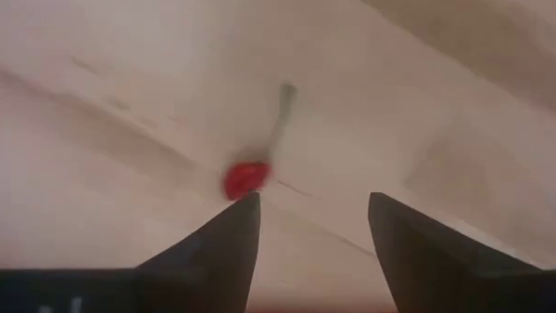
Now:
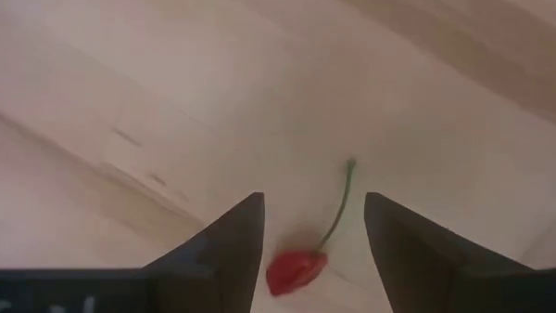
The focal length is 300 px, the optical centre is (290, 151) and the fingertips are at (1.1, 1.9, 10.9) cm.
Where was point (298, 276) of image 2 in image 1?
[246, 180]
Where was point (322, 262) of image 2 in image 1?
[265, 169]
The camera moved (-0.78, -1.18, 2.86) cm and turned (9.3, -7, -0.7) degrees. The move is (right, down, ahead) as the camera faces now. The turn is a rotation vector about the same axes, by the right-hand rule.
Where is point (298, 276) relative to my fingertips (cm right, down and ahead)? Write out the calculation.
In image 1: (246, 180)
Lens distortion: small
Corrected for the turn = (246, 180) rotated by (-9.3, 7, 0.7) degrees = (282, 230)
Disparity in y = 230 - 276 = -46 px
Pixels from centre = 230 - 151 = 79 px
Depth = (focal length × move down - pixels from centre × move ahead) / disparity = (300 × (-1.18) - 79 × 2.86) / (-46) = (-354 - 225.94) / (-46) = -579.94 / (-46) = 12.6 cm
Right of the camera = (x - centre x) × depth / focal length = (298 - 290) × 12.6 / 300 = 0.3 cm
Down from the camera = (y - centre y) × depth / focal length = (276 - 151) × 12.6 / 300 = 5.2 cm
From the fingertips = (right, down, depth) - fingertips = (0.3, 5.2, 12.6) - (1.1, 1.9, 10.9) = (-0.8, 3.3, 1.7) cm
Between the fingers? no
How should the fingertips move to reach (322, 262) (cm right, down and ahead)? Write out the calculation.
In image 1: (265, 169)
Lens distortion: small
Corrected for the turn = (265, 169) rotated by (-9.3, 7, 0.7) degrees = (301, 219)
Disparity in y = 219 - 262 = -43 px
Pixels from centre = 219 - 151 = 68 px
Depth = (focal length × move down - pixels from centre × move ahead) / disparity = (300 × (-1.18) - 68 × 2.86) / (-43) = (-354 - 194.48) / (-43) = -548.48 / (-43) = 12.8 cm
Right of the camera = (x - centre x) × depth / focal length = (322 - 290) × 12.8 / 300 = 1.4 cm
Down from the camera = (y - centre y) × depth / focal length = (262 - 151) × 12.8 / 300 = 4.7 cm
From the fingertips = (right, down, depth) - fingertips = (1.4, 4.7, 12.8) - (1.1, 1.9, 10.9) = (0.3, 2.8, 1.9) cm
Between the fingers? no
